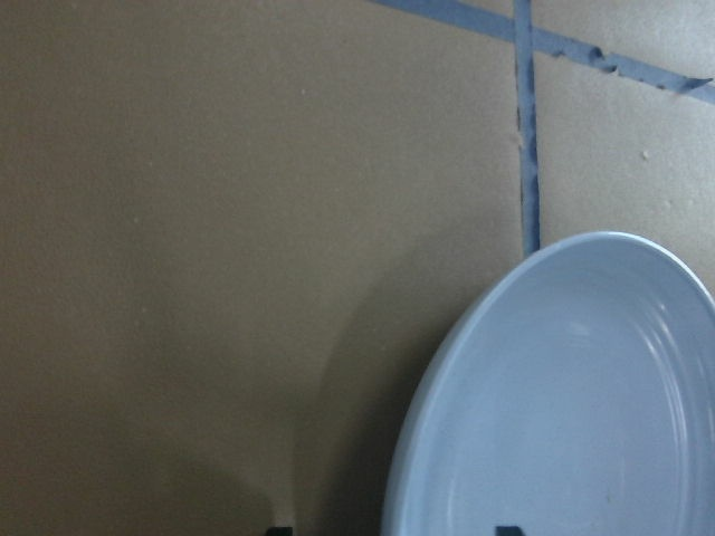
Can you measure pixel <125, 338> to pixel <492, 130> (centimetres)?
14.6 cm
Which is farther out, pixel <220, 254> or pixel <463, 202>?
pixel <463, 202>
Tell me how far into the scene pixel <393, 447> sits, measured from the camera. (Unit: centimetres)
16.8 cm
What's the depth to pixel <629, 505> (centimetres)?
22.1 cm
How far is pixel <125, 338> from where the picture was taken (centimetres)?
13.1 cm
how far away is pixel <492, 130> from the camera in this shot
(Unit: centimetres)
19.7 cm
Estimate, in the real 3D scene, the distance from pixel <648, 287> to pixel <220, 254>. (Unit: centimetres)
17.5 cm
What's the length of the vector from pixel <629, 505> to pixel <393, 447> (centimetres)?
12.5 cm
